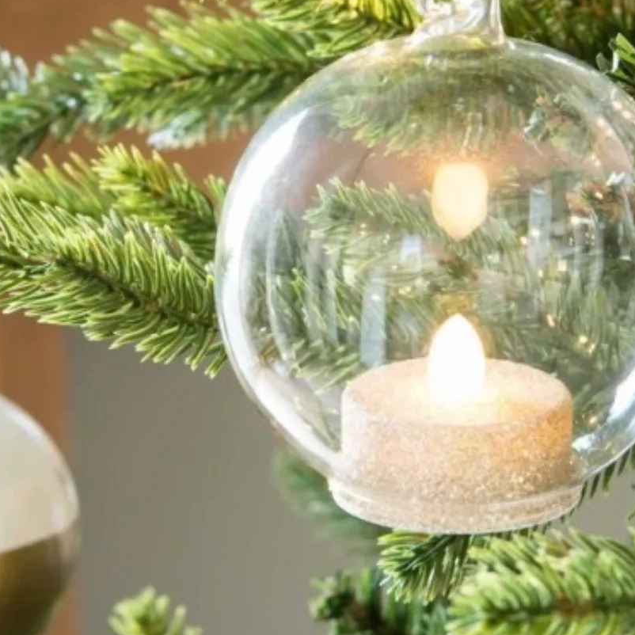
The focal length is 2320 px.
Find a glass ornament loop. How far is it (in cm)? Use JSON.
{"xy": [461, 2], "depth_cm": 40.3}
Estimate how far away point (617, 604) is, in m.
0.351
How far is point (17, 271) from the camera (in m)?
0.447
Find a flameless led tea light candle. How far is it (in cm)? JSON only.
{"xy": [455, 441], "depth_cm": 39.0}
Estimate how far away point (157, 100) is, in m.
0.537
